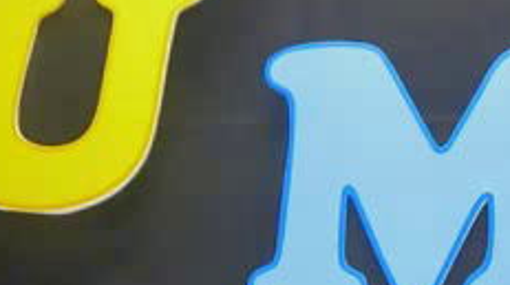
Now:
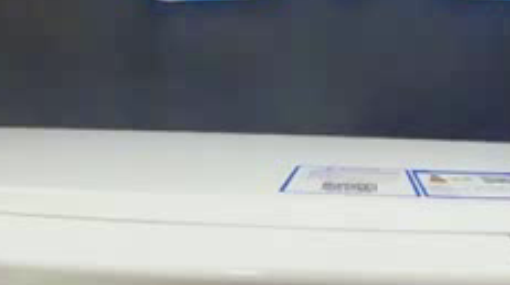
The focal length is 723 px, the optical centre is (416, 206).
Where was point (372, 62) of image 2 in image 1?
out of view
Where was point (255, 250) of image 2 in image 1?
out of view
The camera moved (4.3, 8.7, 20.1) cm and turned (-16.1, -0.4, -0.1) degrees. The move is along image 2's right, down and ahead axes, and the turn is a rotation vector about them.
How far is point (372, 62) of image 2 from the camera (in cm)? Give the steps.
Same point in image 1: out of view, so can't triangulate
Depth ~ 47.3 cm
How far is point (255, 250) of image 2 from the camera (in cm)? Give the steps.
Same point in image 1: out of view, so can't triangulate
Depth ~ 15.0 cm
